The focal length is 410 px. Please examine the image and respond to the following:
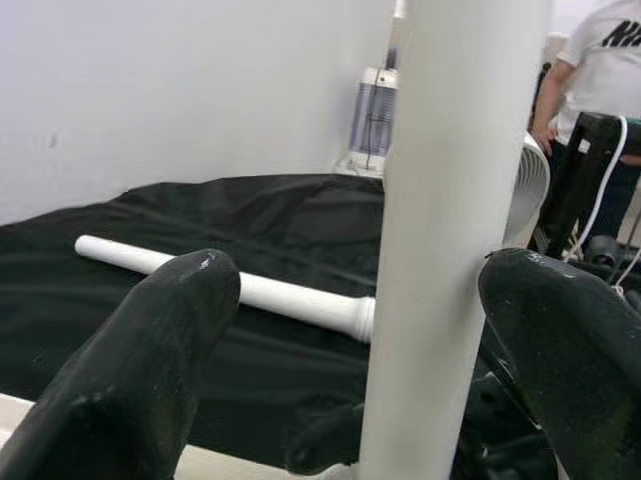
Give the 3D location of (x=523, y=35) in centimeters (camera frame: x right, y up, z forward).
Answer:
(4.5, 4.4, 8.8)

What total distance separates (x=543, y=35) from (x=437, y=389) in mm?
93

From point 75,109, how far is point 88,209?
0.451ft

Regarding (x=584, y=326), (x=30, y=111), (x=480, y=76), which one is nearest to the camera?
(x=584, y=326)

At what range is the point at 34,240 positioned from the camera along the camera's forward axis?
0.487 metres

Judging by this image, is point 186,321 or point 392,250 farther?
point 392,250

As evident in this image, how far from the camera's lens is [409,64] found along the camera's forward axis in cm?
9.7

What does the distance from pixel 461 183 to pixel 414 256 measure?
0.022 m

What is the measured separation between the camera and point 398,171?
0.104 m

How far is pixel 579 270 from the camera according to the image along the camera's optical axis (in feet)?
0.252

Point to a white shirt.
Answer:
[601, 60]

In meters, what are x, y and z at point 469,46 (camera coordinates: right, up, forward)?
(0.033, 0.042, 0.089)

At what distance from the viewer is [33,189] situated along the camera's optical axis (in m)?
0.511

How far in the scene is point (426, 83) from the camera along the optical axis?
9.4cm

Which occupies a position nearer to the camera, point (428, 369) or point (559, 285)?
point (559, 285)

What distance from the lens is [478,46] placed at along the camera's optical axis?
0.289 feet

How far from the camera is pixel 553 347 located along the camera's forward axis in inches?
2.81

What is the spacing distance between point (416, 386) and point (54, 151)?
1.893ft
